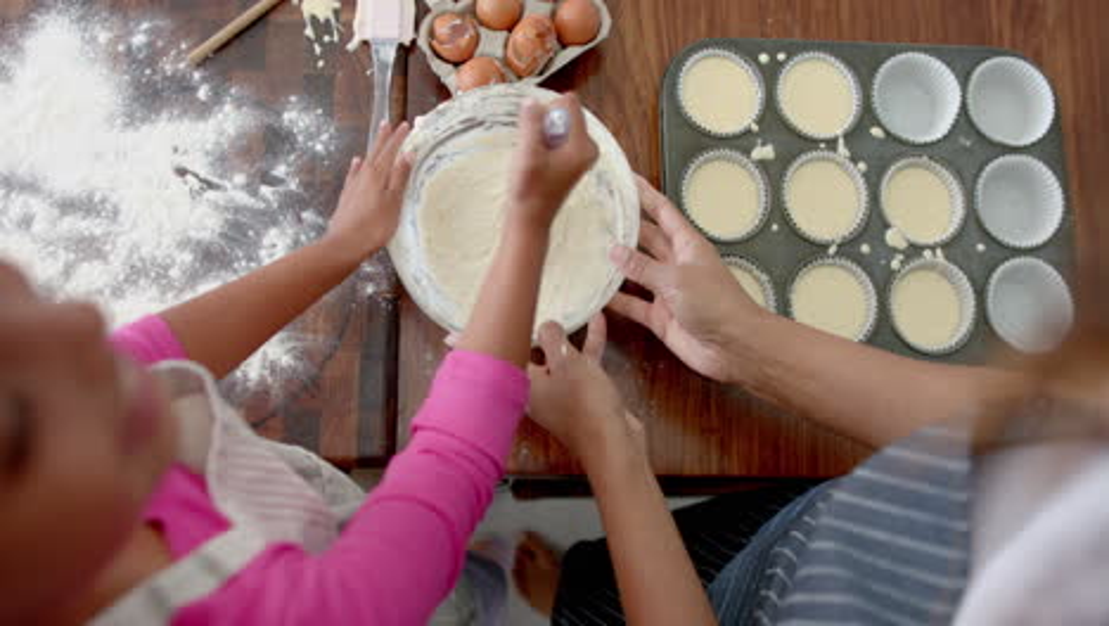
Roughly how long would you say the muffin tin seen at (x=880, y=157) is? 34.2 cm.
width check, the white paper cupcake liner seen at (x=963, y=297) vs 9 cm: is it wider No.
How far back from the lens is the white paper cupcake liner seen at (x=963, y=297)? 79.6 cm.
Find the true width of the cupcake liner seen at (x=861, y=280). 6.9 cm.
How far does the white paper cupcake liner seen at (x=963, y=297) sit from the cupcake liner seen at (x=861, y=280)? 8.5 cm.
